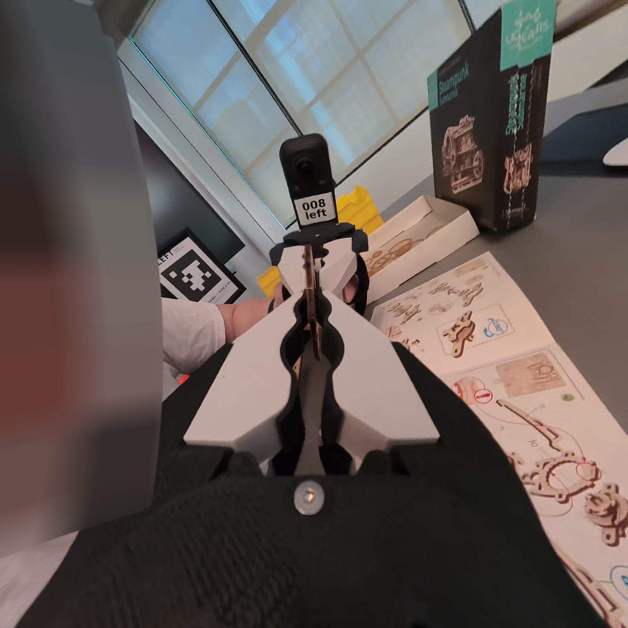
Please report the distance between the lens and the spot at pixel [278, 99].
2.49 m

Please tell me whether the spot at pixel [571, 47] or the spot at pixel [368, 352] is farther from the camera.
the spot at pixel [571, 47]

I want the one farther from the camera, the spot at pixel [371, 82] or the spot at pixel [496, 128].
the spot at pixel [371, 82]

